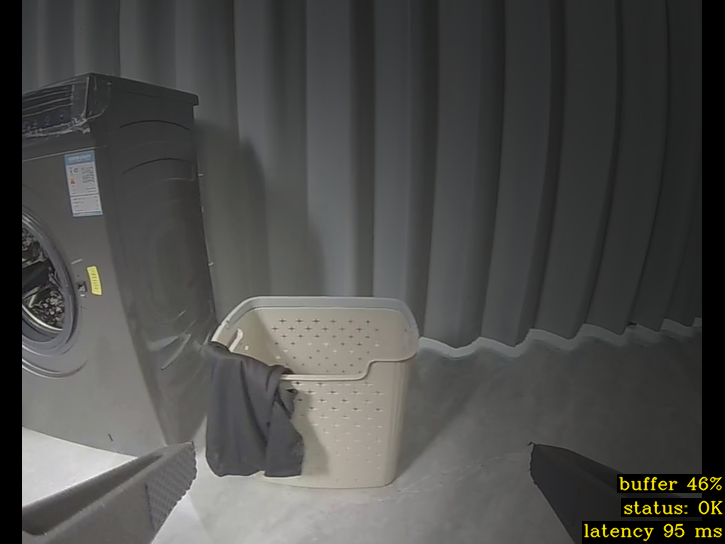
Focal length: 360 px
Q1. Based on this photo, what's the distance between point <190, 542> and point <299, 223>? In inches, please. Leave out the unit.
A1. 35.4

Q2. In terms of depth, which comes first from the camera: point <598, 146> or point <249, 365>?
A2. point <249, 365>

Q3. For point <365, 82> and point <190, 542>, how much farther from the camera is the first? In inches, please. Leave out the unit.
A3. 15.5

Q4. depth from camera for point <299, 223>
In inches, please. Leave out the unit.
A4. 44.2

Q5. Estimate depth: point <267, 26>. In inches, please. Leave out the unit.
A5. 34.4

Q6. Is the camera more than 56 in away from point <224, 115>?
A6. no

